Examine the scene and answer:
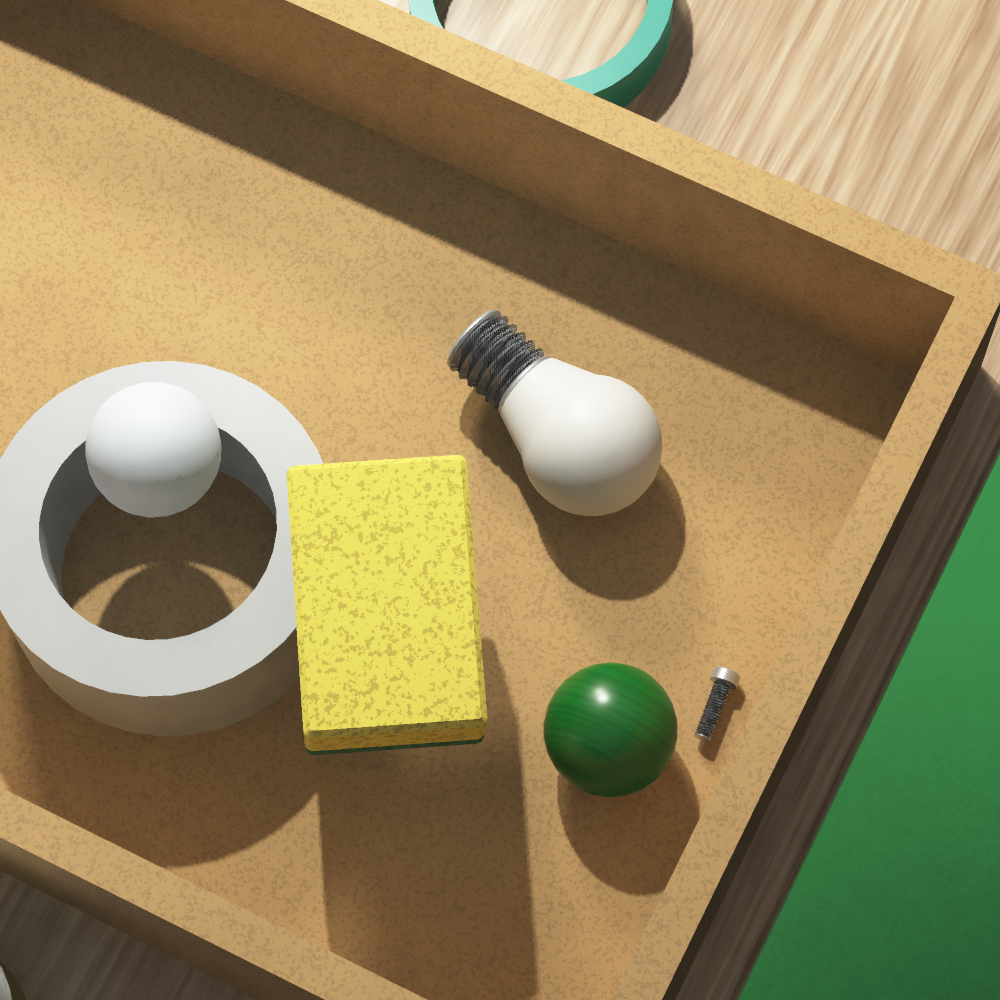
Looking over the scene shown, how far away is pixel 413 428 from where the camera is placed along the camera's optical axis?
1060 millimetres

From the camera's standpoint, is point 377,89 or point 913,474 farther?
point 377,89

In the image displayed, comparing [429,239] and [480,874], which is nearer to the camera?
[480,874]

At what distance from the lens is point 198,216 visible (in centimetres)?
108.8

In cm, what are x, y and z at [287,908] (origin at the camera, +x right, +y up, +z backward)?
(-6.8, -13.1, -100.7)

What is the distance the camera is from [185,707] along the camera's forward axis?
3.269ft

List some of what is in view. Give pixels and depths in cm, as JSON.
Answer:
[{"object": "bulb", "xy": [562, 419], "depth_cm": 101.3}]

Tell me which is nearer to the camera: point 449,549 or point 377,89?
point 449,549

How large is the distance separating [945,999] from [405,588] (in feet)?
3.506

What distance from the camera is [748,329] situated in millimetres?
1070

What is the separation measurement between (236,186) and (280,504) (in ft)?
0.472

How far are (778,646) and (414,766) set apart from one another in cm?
12.6

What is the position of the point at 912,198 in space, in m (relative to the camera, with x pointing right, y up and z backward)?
(0.143, 0.104, -1.088)

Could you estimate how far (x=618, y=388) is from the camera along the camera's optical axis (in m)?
1.021

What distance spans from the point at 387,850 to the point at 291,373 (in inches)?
6.65

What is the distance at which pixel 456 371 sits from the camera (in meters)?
1.067

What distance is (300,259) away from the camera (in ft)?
3.548

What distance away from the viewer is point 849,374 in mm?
1064
